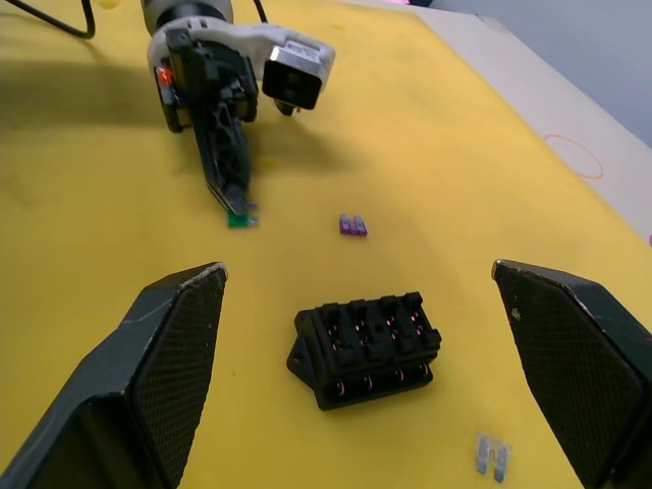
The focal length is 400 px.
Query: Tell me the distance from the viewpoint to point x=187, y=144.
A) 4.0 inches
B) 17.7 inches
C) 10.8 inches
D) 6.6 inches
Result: C
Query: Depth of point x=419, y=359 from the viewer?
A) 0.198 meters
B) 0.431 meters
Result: A
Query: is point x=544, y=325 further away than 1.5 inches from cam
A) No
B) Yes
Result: B
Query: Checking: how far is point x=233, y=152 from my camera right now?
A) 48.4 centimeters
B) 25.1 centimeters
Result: B
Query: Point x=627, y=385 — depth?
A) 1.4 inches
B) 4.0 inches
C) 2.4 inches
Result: C
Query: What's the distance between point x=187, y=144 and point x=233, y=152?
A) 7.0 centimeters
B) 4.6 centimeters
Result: B
